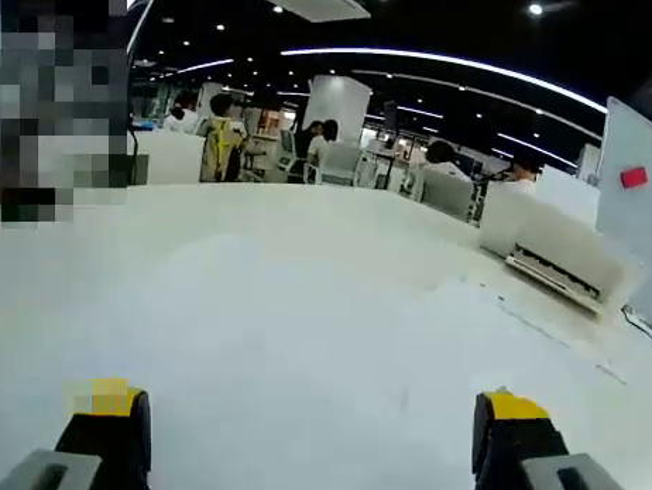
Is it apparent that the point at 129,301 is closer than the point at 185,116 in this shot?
Yes

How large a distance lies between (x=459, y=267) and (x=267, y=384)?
365 mm

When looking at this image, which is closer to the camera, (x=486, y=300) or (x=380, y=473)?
(x=380, y=473)

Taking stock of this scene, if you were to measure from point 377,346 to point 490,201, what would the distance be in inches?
19.92

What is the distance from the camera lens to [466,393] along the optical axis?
0.163 meters

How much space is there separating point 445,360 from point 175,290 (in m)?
0.204

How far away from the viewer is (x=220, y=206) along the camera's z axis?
0.403m

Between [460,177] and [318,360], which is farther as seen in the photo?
[460,177]

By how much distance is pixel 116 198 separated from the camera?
1.115ft

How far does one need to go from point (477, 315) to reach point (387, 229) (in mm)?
260

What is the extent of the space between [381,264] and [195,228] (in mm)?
217

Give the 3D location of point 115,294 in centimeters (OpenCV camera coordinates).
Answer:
(-14.5, 3.2, 16.5)

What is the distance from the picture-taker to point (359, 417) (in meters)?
0.133

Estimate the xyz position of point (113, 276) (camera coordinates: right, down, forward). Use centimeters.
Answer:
(-16.1, 2.1, 18.3)

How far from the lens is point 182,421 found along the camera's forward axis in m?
0.102

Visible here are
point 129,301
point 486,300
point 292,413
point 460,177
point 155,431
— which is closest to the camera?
point 155,431

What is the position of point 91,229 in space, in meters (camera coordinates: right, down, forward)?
(-0.244, -0.021, 0.239)

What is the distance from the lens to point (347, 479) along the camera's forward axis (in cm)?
9.6

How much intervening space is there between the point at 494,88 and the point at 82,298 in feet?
18.091

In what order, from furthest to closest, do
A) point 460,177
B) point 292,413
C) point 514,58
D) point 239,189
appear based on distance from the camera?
point 514,58
point 460,177
point 239,189
point 292,413

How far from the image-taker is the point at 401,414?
0.456 ft

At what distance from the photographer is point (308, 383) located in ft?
0.485

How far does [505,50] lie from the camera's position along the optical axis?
2.563 meters
